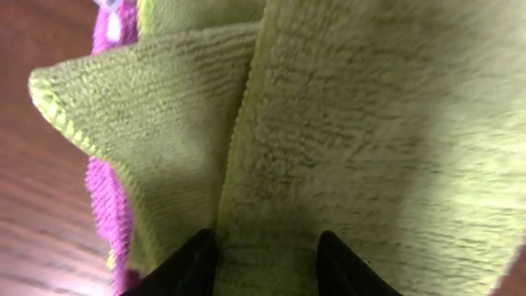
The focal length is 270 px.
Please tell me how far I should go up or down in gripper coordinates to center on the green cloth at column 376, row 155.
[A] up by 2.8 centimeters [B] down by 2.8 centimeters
A
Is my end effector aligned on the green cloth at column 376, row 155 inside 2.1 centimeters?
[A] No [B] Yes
A
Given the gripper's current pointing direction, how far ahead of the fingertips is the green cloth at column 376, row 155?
1.3 centimeters.
